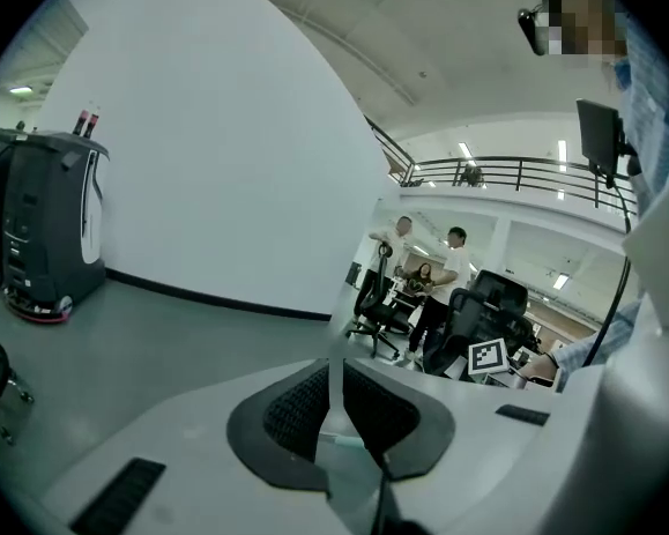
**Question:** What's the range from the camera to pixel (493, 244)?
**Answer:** 2118mm

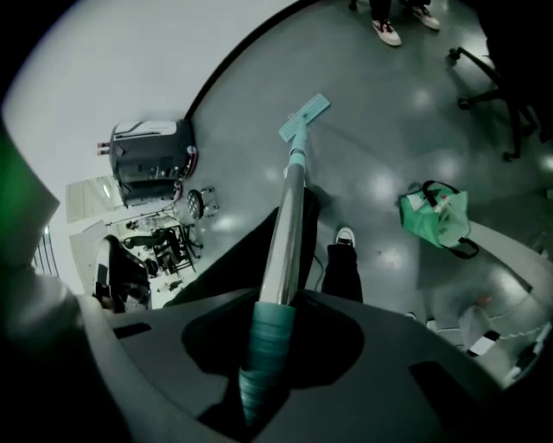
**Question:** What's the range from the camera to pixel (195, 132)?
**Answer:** 1361mm

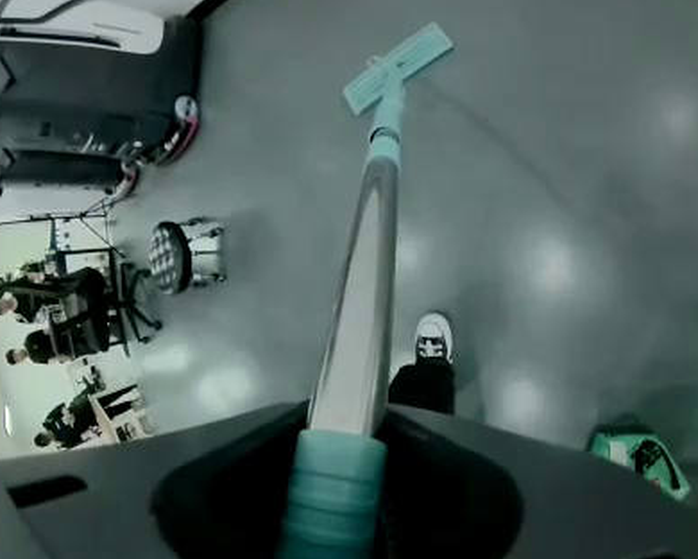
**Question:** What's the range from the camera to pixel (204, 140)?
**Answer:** 1132mm

